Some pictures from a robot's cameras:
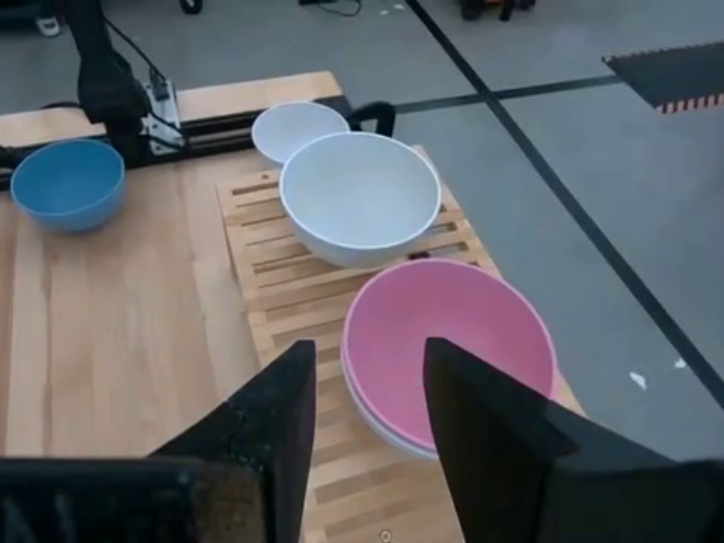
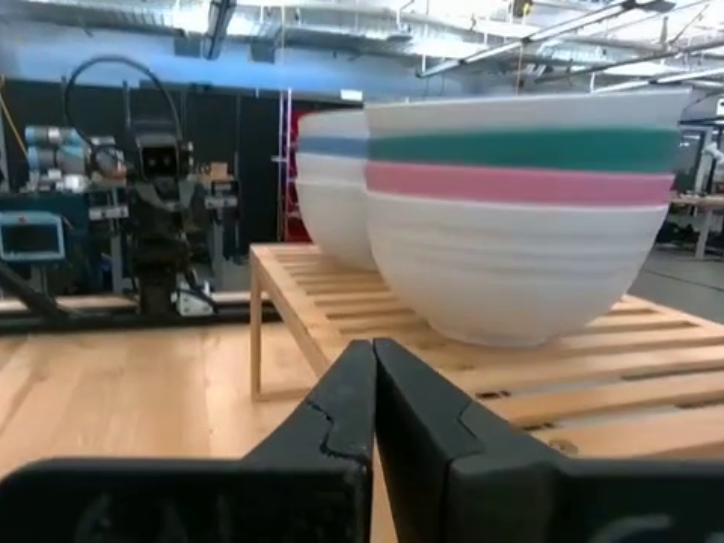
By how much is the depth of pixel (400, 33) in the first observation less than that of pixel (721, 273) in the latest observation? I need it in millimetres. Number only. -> 2726
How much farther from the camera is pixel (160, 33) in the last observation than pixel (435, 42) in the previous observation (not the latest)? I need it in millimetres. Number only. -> 2256
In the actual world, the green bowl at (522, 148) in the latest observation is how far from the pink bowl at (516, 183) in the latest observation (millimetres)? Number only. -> 13
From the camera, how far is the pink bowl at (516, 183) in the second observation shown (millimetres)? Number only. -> 191
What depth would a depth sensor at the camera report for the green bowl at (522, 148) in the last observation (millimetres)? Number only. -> 187
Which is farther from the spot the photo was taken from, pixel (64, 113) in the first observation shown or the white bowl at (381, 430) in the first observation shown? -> pixel (64, 113) in the first observation shown
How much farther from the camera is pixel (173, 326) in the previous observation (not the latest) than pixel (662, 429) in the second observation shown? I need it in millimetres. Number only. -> 422
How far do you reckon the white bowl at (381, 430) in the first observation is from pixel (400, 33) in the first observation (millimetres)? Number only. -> 2764
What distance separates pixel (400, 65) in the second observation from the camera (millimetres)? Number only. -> 5448
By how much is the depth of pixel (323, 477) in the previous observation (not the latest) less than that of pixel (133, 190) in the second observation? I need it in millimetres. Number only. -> 168
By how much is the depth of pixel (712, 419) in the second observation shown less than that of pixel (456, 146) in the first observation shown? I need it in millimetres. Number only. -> 1999
